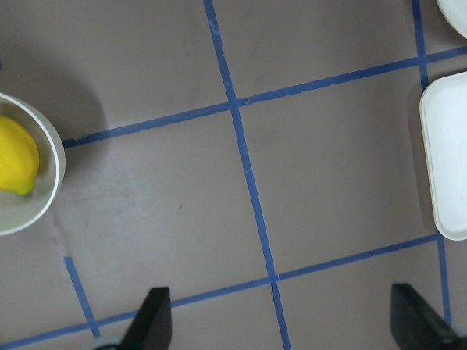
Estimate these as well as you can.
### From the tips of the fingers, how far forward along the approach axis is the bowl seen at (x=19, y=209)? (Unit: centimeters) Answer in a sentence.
The fingertips would draw level with the bowl seen at (x=19, y=209) after a forward move of 23.2 centimeters.

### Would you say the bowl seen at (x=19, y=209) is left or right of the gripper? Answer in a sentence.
From the hand's current position, the bowl seen at (x=19, y=209) is to the left.

